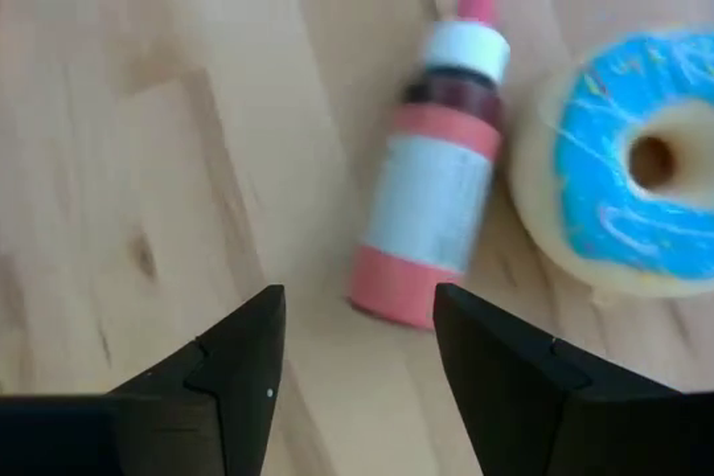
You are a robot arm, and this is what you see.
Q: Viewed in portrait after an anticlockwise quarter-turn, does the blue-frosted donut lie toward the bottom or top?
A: top
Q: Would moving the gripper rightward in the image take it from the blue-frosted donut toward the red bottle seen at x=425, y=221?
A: no
